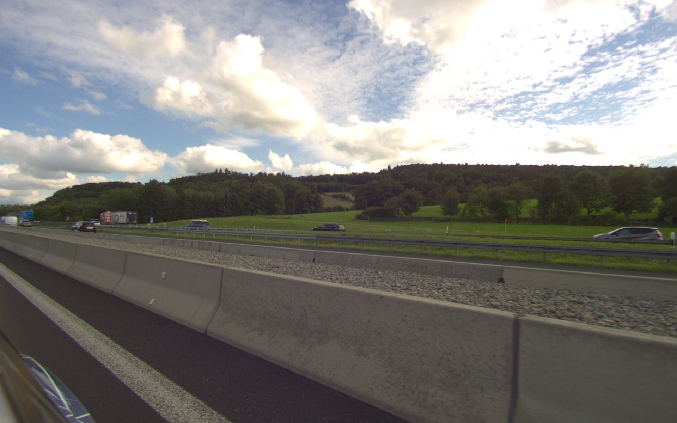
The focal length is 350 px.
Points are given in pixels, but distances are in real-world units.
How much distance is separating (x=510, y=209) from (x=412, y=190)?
19669 mm

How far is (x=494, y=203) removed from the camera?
235 feet

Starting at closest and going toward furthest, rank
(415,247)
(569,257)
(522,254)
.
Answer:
(569,257), (522,254), (415,247)

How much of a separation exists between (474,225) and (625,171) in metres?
36.0

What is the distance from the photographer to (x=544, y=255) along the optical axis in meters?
18.1

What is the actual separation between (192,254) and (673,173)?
94933 millimetres

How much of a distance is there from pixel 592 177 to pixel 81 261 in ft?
278

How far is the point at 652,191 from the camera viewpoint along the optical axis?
68991 mm

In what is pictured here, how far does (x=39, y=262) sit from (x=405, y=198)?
7052 centimetres

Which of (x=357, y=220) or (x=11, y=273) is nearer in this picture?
(x=11, y=273)

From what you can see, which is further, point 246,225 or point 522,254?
point 246,225

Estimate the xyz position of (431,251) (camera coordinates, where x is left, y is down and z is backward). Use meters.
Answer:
(-6.09, 2.49, -21.79)

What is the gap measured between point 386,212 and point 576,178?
129 feet

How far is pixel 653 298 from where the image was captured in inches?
138

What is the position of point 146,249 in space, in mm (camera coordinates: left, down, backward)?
(5445, 1102, -10249)

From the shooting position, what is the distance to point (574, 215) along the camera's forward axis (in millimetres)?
66953

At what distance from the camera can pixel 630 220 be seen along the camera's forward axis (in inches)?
2915

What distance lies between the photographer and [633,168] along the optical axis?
233 feet

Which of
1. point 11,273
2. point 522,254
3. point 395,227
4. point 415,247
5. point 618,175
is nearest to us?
point 11,273

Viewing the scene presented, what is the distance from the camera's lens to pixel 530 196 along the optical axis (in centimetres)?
7130

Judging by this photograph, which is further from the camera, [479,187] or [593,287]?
[479,187]

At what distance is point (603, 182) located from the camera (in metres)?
70.7

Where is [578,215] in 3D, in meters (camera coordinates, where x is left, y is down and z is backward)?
(-46.14, 1.04, -66.33)
